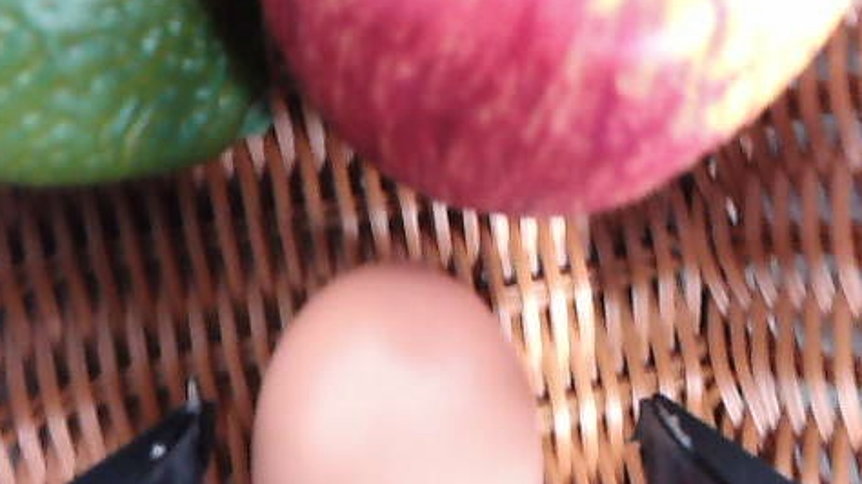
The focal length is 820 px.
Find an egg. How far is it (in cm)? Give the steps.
Location: (400, 463)
Opposite edges: (251, 463), (542, 463)
Size in pixels = 542 - 251 = 291 px
Physical size ~ 4.3 cm
Distance = focal length * physical size / size in pixels = 820 * 4.3 / 291 = 12.1 cm
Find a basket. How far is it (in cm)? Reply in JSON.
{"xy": [797, 290], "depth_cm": 13.4}
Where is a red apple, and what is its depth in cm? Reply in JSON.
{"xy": [533, 30], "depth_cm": 7.7}
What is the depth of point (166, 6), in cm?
10.1
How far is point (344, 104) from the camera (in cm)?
9.2
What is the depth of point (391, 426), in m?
0.113
